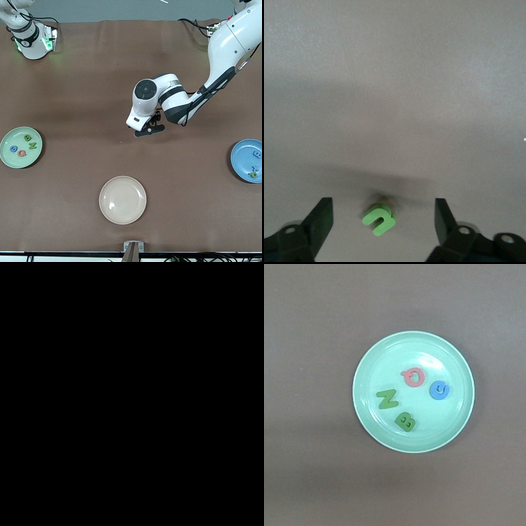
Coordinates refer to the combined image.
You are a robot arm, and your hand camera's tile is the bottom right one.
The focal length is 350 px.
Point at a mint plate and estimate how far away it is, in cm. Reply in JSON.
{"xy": [375, 366], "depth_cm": 57.6}
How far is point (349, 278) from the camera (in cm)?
56.2
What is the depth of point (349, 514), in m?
0.62
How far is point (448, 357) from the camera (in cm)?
57.0
